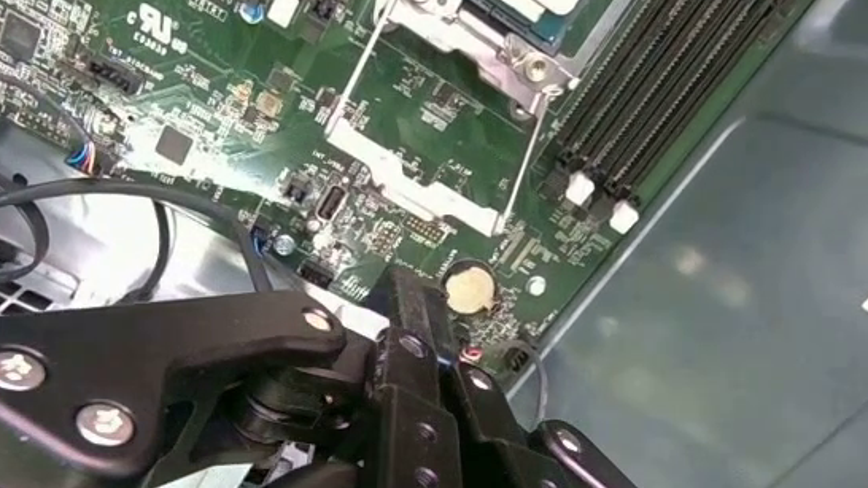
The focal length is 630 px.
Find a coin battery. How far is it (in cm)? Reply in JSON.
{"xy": [468, 290], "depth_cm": 25.1}
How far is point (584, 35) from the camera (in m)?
0.211
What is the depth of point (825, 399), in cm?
14.2
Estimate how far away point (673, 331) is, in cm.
20.1
